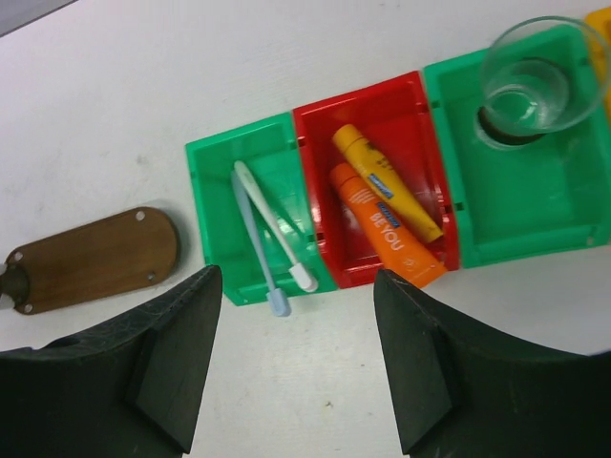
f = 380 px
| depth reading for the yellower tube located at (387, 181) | 369 mm |
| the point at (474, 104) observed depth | 363 mm |
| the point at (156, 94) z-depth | 496 mm |
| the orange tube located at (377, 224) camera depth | 354 mm |
